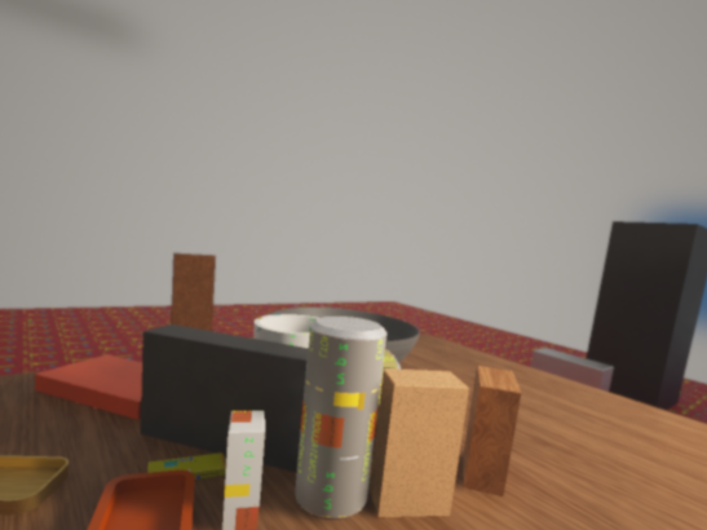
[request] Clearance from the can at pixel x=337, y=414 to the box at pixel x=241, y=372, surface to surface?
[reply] 1.3 centimeters
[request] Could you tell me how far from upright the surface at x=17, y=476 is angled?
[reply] 90°
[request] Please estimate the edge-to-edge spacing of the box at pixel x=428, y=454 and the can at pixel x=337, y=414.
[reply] 0.5 centimeters
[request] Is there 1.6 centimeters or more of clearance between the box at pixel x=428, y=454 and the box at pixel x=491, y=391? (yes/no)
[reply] yes
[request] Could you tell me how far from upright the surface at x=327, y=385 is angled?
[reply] 0°
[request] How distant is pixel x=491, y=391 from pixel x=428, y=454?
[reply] 7.5 centimeters
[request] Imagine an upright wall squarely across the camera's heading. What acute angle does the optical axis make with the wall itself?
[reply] 86°
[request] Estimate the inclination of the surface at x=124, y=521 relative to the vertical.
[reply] 90°
